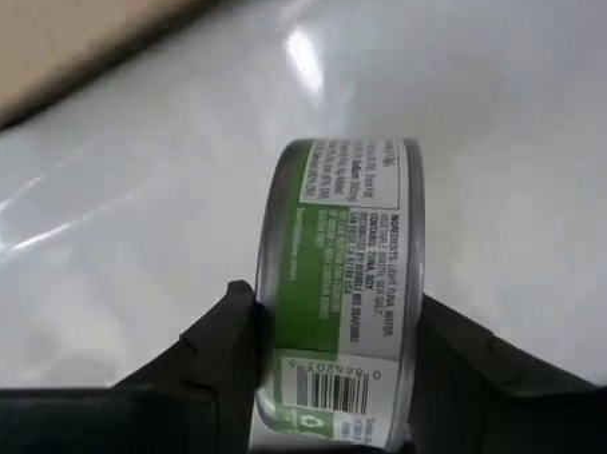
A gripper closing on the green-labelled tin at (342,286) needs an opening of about 33 mm.
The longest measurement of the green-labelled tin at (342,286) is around 68 mm.
